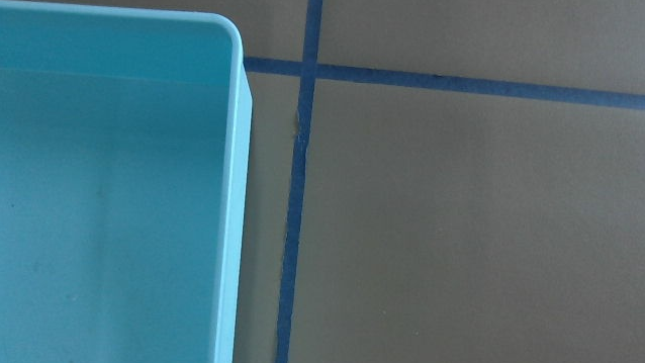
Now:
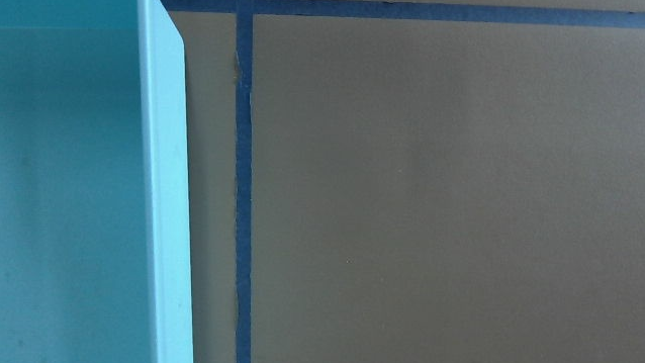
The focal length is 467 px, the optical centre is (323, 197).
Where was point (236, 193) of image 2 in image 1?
[285, 238]
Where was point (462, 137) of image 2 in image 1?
[501, 201]
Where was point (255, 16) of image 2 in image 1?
[317, 80]
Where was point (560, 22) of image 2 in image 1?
[597, 103]
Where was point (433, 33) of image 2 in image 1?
[477, 105]
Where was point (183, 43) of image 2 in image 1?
[252, 100]
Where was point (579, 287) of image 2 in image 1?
[611, 357]
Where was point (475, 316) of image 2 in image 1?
out of view
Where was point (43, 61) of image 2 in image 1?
[127, 107]
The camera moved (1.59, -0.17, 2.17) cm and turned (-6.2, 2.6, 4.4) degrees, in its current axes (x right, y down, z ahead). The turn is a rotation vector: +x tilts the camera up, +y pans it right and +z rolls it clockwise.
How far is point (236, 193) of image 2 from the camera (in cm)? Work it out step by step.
Match in image 1: (285, 238)
Lens distortion: small
With the camera's turn undone = (285, 238) rotated by (6.2, -2.6, -4.4) degrees = (265, 191)
Shift in x = 265 − 236 = 29 px
Pixels from centre = 265 − 323 = -58 px
Depth = (focal length × move right − pixels from centre × move ahead) ÷ shift = (467 × 1.59 − (-58) × 2.17) ÷ 29 = (742.53 − (-125.86)) ÷ 29 = 868.39 ÷ 29 = 29.9 cm
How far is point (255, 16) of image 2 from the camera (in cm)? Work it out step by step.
Match in image 1: (317, 80)
Lens distortion: small
With the camera's turn undone = (317, 80) rotated by (6.2, -2.6, -4.4) degrees = (284, 26)
Shift in x = 284 − 255 = 29 px
Pixels from centre = 284 − 323 = -39 px
Depth = (focal length × move right − pixels from centre × move ahead) ÷ shift = (467 × 1.59 − (-39) × 2.17) ÷ 29 = (742.53 − (-84.63)) ÷ 29 = 827.16 ÷ 29 = 28.5 cm
